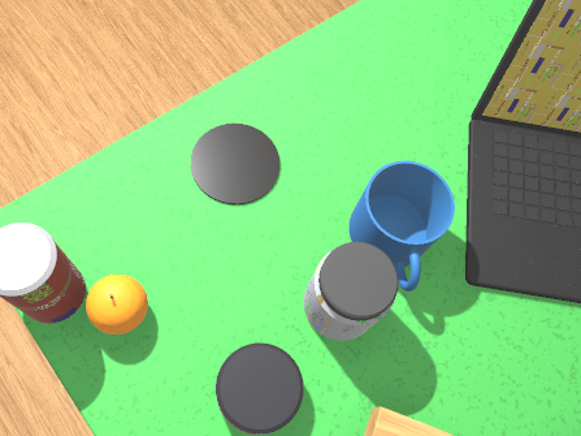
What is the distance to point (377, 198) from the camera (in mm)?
675

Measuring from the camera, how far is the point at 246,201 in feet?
2.15

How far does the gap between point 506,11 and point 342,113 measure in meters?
0.29

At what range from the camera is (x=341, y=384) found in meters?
0.60

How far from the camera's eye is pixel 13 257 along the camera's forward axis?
486 mm

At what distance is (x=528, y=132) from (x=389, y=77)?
18.3 cm

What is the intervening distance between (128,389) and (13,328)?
791mm

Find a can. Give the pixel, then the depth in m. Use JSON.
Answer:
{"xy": [259, 388], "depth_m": 0.552}

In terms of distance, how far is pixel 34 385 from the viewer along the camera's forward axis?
119.1 centimetres

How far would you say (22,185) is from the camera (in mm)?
1351

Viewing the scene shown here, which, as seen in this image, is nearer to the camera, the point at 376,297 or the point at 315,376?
the point at 376,297

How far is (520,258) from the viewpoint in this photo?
0.66 metres

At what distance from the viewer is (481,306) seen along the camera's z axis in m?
0.64

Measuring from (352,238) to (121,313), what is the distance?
10.27 inches

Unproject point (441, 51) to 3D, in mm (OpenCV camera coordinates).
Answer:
(198, -218, 769)

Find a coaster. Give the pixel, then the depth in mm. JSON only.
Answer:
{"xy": [234, 163], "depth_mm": 672}

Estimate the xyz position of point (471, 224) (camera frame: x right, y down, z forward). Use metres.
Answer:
(0.206, 0.007, 0.666)
